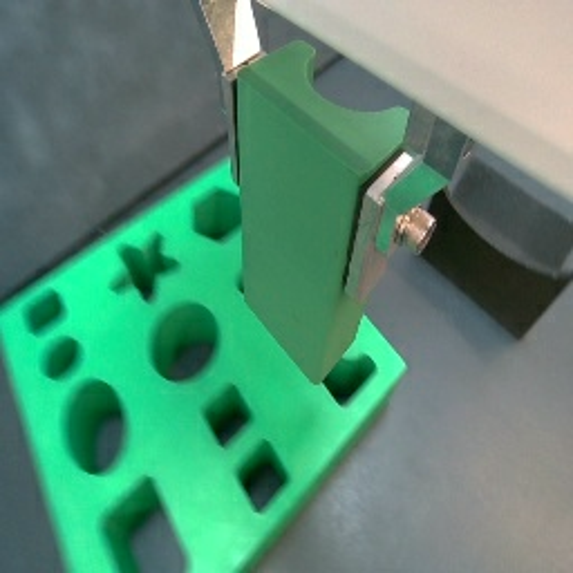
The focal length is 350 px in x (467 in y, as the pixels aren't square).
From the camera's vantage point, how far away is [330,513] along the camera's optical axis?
257 millimetres

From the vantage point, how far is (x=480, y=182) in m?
0.382

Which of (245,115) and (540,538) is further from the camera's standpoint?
(540,538)

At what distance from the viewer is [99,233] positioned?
1.242 feet

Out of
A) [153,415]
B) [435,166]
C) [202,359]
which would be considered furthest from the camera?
[202,359]

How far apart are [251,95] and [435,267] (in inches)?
11.51

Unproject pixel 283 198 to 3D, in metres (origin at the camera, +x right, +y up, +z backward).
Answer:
(0.001, 0.026, -0.136)

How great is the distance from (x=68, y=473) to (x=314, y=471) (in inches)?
6.18

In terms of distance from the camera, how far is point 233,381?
0.252 metres

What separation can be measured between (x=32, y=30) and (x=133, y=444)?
306 millimetres

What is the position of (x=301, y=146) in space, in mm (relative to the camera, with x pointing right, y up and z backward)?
(7, 36, -118)

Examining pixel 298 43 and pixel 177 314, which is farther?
pixel 177 314

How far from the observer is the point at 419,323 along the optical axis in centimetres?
33.1

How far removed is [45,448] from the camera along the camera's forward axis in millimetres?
227

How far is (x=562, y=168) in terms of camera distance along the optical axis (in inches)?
2.42

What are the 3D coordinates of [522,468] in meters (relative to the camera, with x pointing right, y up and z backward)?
(0.190, -0.106, -0.272)

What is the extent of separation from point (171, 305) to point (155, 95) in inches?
8.59

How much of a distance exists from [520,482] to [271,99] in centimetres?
28.8

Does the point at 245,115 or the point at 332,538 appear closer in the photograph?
the point at 245,115

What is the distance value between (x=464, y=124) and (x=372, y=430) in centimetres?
24.6

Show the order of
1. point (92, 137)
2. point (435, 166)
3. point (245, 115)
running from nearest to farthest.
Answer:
1. point (435, 166)
2. point (245, 115)
3. point (92, 137)

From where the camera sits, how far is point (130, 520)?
0.783 ft

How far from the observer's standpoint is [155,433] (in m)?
0.234
